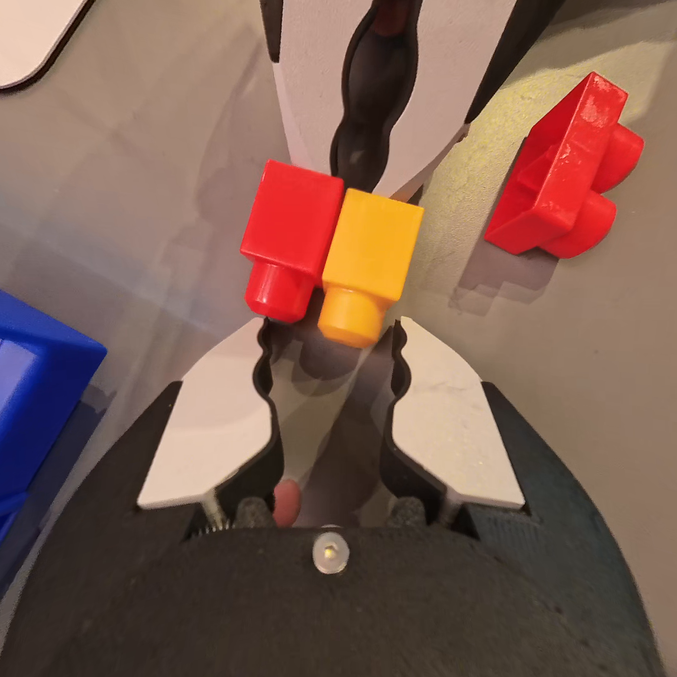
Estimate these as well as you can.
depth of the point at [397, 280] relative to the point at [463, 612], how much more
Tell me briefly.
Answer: My estimate is 73 millimeters.
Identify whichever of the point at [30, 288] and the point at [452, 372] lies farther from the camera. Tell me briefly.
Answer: The point at [30, 288], I'd say.
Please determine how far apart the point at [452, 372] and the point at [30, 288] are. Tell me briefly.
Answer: Roughly 194 millimeters in a straight line.
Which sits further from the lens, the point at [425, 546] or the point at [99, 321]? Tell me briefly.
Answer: The farther one is the point at [99, 321].
